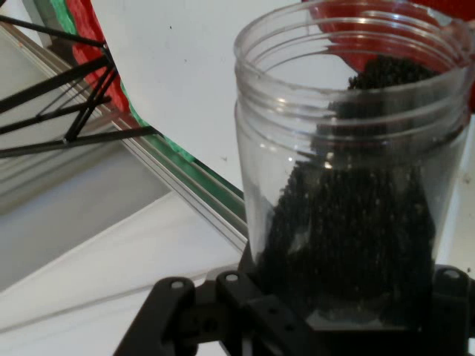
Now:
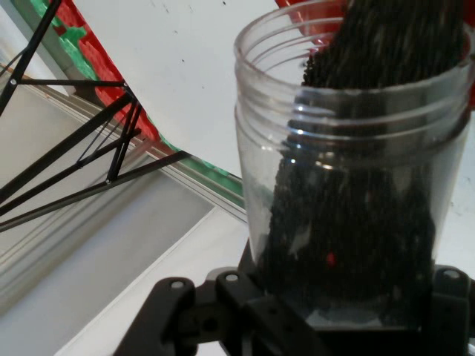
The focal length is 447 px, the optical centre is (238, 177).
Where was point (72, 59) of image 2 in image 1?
[55, 11]
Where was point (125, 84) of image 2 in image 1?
[104, 46]
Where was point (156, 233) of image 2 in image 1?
[105, 205]
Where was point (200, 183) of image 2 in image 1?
[161, 164]
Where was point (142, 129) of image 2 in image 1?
[113, 98]
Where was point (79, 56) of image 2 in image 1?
[63, 9]
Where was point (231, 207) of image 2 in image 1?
[189, 194]
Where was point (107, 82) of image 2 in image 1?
[86, 40]
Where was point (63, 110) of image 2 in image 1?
[33, 62]
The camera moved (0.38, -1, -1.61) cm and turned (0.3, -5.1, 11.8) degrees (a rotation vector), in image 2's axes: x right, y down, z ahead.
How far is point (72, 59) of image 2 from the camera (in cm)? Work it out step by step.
Match in image 1: (55, 11)
Lens distortion: small
Corrected for the turn = (55, 11) rotated by (-0.3, 5.1, -11.8) degrees = (72, 55)
Parallax in y = 55 - 59 = -4 px, too small to triangulate
Estimated depth ≈ 114.4 cm
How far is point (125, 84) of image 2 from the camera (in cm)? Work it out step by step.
Match in image 1: (104, 46)
Lens distortion: small
Corrected for the turn = (104, 46) rotated by (-0.3, 5.1, -11.8) degrees = (123, 77)
Parallax in y = 77 - 84 = -7 px, too small to triangulate
Estimated depth ≈ 89.1 cm
